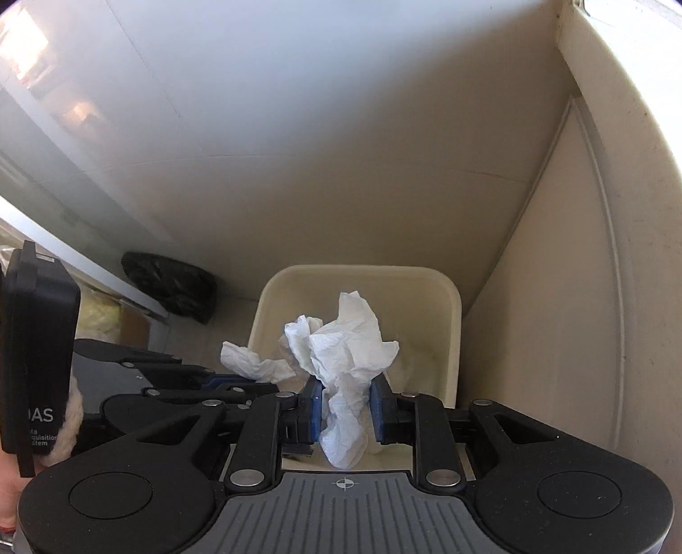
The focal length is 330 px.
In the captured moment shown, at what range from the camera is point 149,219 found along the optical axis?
44.9 cm

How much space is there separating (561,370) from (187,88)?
33.4cm

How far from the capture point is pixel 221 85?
20.9 centimetres

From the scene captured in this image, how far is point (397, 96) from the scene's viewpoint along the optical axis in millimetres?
196

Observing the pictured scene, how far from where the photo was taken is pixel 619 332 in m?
0.118

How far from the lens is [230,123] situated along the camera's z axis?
0.248 meters

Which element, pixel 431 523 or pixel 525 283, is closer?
pixel 431 523

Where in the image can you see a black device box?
[32, 348]

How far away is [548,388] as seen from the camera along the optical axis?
19.4cm

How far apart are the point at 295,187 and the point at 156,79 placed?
16.7cm

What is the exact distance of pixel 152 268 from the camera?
0.672m

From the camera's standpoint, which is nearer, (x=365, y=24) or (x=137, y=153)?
(x=365, y=24)

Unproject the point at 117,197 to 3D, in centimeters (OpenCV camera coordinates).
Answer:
(-32.0, -11.9, 39.9)

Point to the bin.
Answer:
[359,272]

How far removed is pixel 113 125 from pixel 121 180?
0.116 metres

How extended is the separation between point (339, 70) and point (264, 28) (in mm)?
56

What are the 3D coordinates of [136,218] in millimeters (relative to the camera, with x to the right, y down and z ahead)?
(-318, -96, 454)

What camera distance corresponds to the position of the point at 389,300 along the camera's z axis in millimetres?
355

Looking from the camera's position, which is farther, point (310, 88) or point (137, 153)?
point (137, 153)
